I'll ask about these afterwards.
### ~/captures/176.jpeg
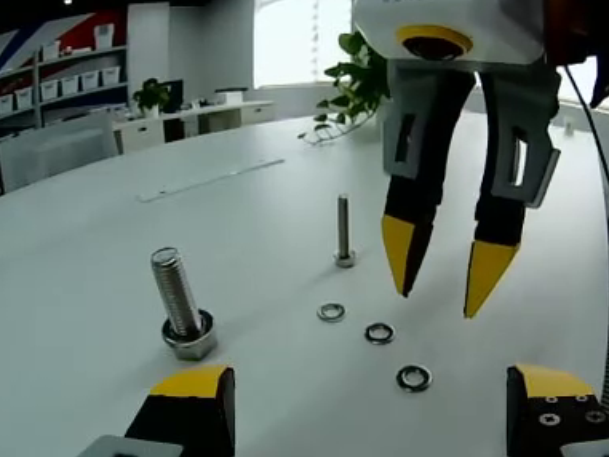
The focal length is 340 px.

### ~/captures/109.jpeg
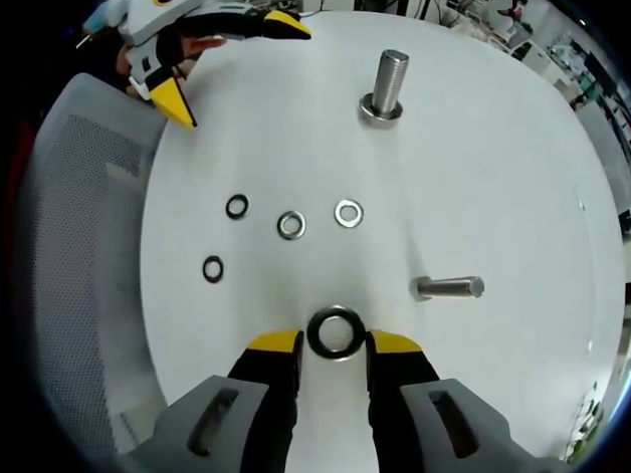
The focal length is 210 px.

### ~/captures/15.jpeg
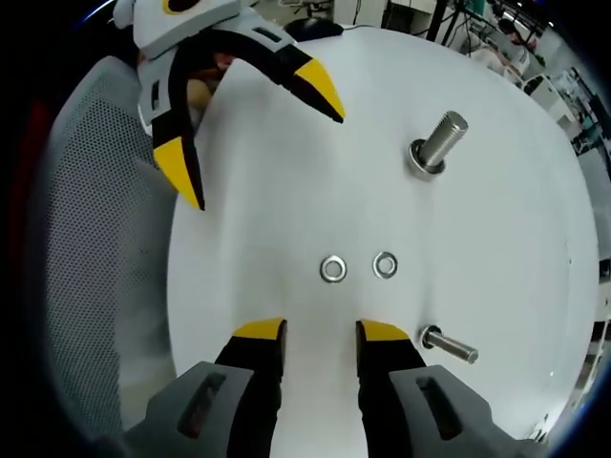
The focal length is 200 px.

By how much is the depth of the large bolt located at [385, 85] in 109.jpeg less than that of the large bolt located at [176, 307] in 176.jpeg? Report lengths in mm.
68
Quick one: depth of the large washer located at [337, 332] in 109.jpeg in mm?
122
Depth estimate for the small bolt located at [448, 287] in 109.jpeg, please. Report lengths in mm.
86
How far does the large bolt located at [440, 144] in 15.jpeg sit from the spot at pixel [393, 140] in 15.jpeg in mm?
57
